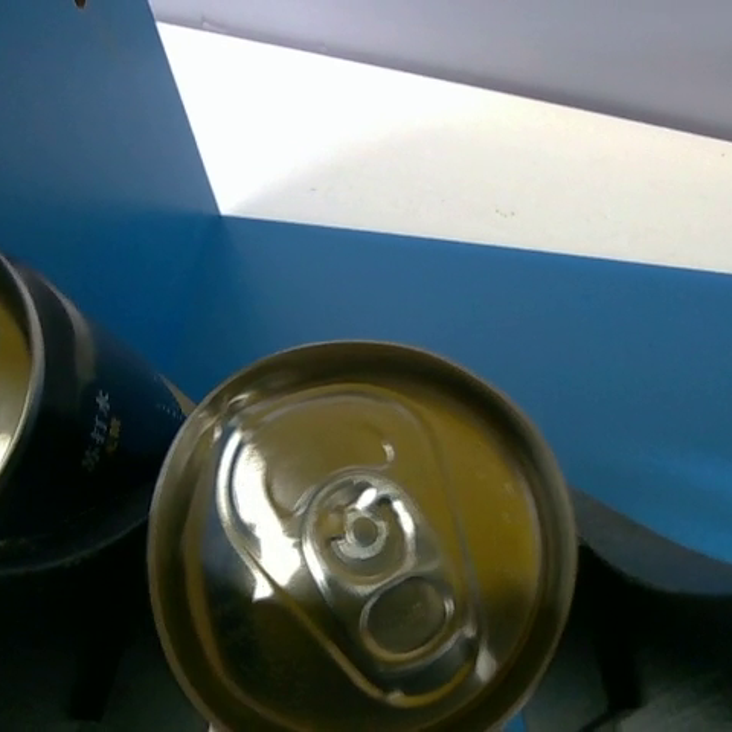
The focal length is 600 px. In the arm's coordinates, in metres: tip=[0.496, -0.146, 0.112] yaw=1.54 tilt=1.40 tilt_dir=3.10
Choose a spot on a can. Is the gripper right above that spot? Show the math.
Can: at (362, 540)
Where the gripper would land: (366, 528)
Offset right in the picture ≈ -0.001 m
Offset up in the picture ≈ -0.041 m
Picture right, in the arm's axes = (cos(yaw), sin(yaw)) = (cos(1.54), sin(1.54)) = (0.031, 1.000)
Picture up, in the arm's axes = (-sin(yaw), cos(yaw)) = (-1.000, 0.031)
Move = offset right · picture right + offset up · picture up = -0.001 · (0.031, 1.000) + (-0.041) · (-1.000, 0.031) = (0.041, -0.002) m
New position = tip + move = (0.496, -0.146) + (0.041, -0.002) = (0.537, -0.148) m
Distance to move = √(0.041² + (-0.002)²) = 0.041 m
Lined up (within 0.02 m)? 0.041 ≥ 0.02, so no
